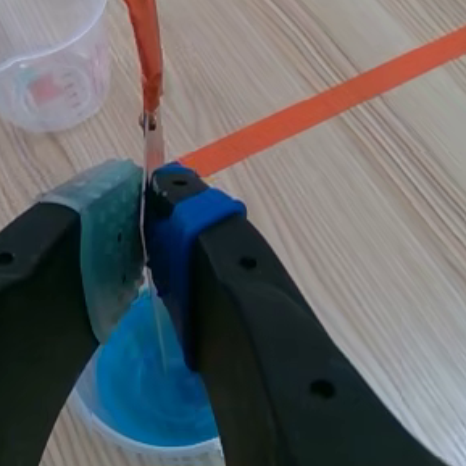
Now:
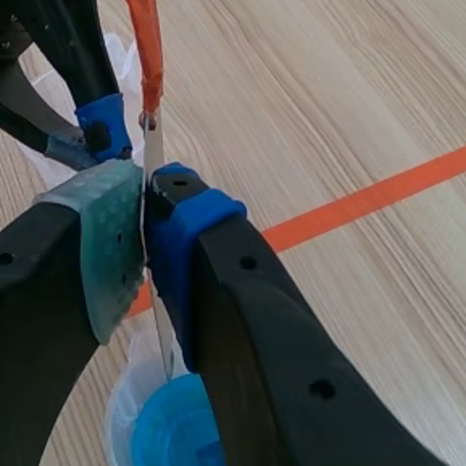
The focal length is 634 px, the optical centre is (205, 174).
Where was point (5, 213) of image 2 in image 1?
out of view
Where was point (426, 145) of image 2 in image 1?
[414, 31]
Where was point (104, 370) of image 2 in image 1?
hidden
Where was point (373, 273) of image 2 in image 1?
[364, 169]
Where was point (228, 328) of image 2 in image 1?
on the gripper
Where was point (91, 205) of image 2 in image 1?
on the gripper
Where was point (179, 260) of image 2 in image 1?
on the gripper
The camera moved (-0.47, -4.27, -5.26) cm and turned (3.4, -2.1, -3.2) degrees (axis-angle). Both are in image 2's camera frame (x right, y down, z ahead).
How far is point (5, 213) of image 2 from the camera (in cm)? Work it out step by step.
Match in image 1: out of view, so can't triangulate
Depth ≈ 46.6 cm
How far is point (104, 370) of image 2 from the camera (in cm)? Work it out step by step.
Match in image 1: hidden, so can't triangulate
Depth ≈ 40.2 cm
